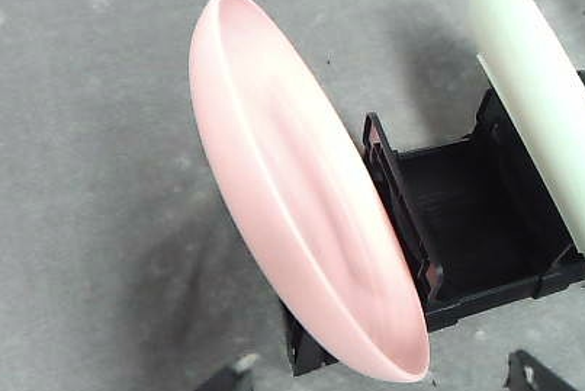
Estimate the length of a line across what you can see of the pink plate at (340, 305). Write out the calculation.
Real span: about 16.1 cm
Edges: (206, 7), (392, 379)
Apparent span = sqrt((392 - 206)^2 + (379 - 7)^2) = 416 px
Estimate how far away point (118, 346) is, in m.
0.362
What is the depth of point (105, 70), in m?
0.446
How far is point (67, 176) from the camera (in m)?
0.405
